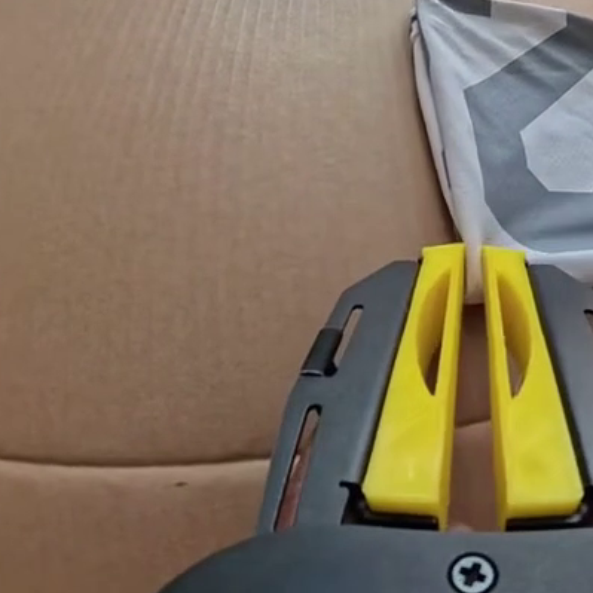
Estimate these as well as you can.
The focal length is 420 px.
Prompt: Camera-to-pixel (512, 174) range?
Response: 7.7 inches

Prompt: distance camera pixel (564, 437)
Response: 2.4 inches

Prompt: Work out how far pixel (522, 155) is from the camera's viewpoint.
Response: 7.9 inches

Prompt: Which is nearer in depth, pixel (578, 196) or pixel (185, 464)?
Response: pixel (185, 464)

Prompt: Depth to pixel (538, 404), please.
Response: 2.7 inches

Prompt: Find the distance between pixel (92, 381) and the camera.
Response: 7.0 inches

